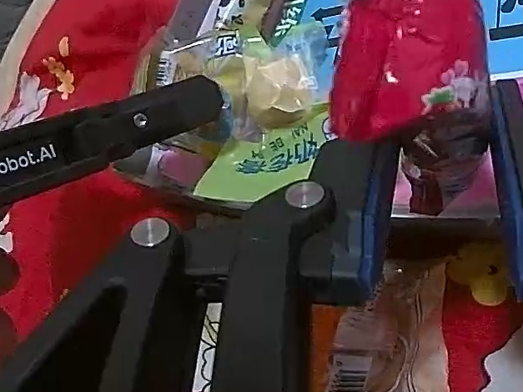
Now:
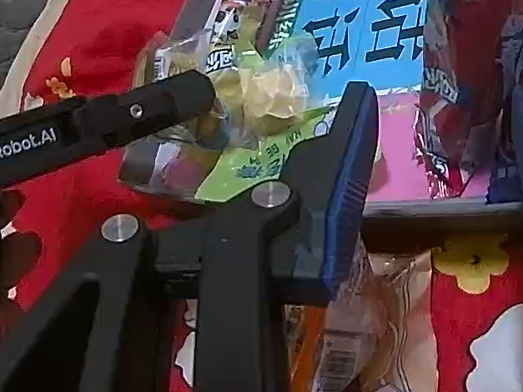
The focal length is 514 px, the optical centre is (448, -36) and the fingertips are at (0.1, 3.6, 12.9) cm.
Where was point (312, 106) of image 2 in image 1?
[321, 99]
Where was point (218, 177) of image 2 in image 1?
[219, 170]
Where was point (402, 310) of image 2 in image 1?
[414, 323]
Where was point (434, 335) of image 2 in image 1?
[446, 349]
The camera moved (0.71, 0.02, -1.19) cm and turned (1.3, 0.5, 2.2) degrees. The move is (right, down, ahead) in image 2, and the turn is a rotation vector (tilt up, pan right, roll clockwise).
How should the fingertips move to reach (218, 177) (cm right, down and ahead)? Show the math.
Same point in image 1: (219, 170)
Lens distortion: too large to triangulate
Estimated depth ≈ 19.3 cm
Right of the camera ≈ -10.0 cm
Down from the camera ≈ 9.2 cm
From the fingertips = (right, down, depth) − fingertips = (-10.0, 9.2, 19.3) − (0.1, 3.6, 12.9) = (-10.1, 5.6, 6.4) cm
Is that point where the fingertips would close? no
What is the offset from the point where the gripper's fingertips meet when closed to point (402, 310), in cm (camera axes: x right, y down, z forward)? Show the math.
Same point in image 1: (414, 323)
Lens distortion: too large to triangulate
Estimated depth ≈ 13.2 cm
Right of the camera ≈ -1.4 cm
Down from the camera ≈ 10.7 cm
From the fingertips = (right, down, depth) − fingertips = (-1.4, 10.7, 13.2) − (0.1, 3.6, 12.9) = (-1.5, 7.1, 0.3) cm
Is that point where the fingertips would close? no
